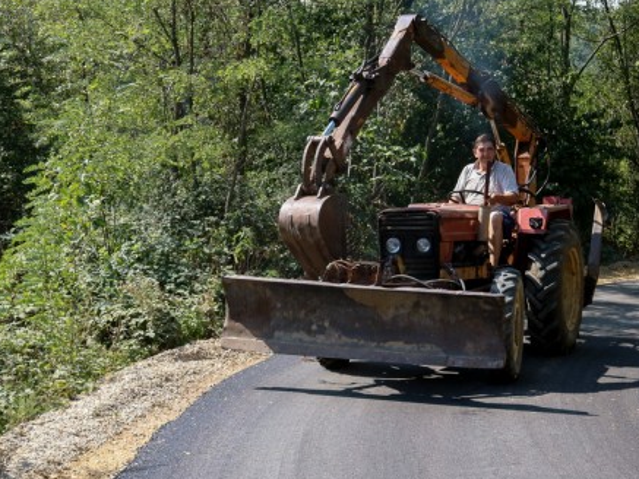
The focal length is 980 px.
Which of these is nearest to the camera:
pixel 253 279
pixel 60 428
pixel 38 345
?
pixel 60 428

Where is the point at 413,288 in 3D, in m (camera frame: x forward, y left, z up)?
(8.53, -0.82, -0.43)

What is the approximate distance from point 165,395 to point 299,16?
9.54m

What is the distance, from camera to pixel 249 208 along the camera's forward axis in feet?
50.0

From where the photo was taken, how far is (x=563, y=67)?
932 inches

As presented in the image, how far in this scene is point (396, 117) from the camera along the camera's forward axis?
61.2 ft

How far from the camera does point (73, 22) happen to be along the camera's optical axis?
1689 cm

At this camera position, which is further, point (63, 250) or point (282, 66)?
point (282, 66)

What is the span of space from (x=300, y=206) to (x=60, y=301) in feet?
13.5

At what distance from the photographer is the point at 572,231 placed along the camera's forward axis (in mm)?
10123

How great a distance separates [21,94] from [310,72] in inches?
291

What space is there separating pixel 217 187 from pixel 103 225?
286cm

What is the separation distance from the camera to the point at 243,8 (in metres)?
16.6

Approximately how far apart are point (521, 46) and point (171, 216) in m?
10.7

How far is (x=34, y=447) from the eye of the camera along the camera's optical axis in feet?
23.3

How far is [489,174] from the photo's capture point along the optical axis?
1006 centimetres

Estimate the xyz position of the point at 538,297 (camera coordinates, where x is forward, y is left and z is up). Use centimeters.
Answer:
(936, -211, -56)

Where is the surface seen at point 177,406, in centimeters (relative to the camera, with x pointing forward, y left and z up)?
(842, 119, -141)

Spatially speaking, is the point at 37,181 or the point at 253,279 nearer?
the point at 253,279

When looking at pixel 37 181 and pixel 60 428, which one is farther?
pixel 37 181

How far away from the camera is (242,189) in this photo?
52.0 ft

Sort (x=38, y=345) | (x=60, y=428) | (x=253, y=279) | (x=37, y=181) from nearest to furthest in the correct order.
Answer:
(x=60, y=428) → (x=253, y=279) → (x=38, y=345) → (x=37, y=181)

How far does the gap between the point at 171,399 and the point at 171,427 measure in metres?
1.00
